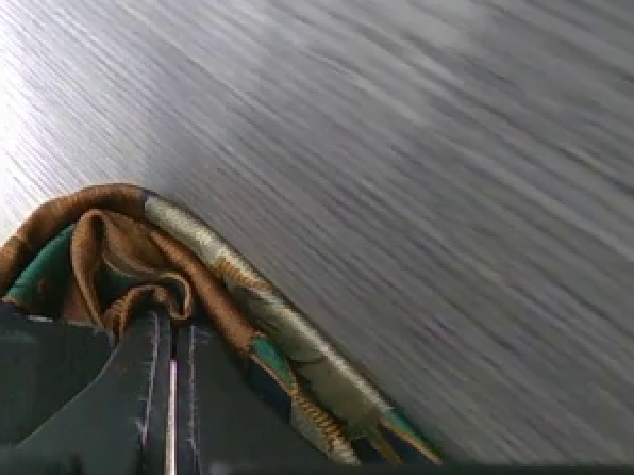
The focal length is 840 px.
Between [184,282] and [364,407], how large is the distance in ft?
0.12

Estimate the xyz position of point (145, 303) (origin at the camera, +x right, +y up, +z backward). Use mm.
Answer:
(-30, -11, -141)

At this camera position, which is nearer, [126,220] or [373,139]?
[373,139]

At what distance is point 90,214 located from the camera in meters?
0.15

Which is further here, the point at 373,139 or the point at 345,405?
the point at 345,405

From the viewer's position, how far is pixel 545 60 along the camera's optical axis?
0.247 ft

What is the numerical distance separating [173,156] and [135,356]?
0.121ft

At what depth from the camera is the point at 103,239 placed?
149 millimetres

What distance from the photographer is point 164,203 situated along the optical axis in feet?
0.47

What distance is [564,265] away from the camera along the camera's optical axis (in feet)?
0.28

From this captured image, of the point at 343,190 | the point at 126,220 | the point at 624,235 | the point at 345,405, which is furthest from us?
the point at 126,220

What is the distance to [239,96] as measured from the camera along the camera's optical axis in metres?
0.11

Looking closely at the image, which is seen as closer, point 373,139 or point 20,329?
point 373,139

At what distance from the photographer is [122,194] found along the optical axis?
0.15 m

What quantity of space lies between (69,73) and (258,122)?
0.06 metres

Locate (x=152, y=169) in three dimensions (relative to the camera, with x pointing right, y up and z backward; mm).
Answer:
(-29, 12, -144)

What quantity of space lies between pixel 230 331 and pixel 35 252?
0.04 metres

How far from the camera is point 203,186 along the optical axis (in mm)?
133

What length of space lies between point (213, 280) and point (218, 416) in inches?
1.84

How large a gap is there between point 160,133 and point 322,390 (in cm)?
4.9

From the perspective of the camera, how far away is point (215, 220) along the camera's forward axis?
0.445 feet

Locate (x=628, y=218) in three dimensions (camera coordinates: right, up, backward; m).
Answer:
(0.027, 0.002, -0.077)

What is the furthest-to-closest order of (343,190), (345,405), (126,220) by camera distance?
(126,220) → (345,405) → (343,190)
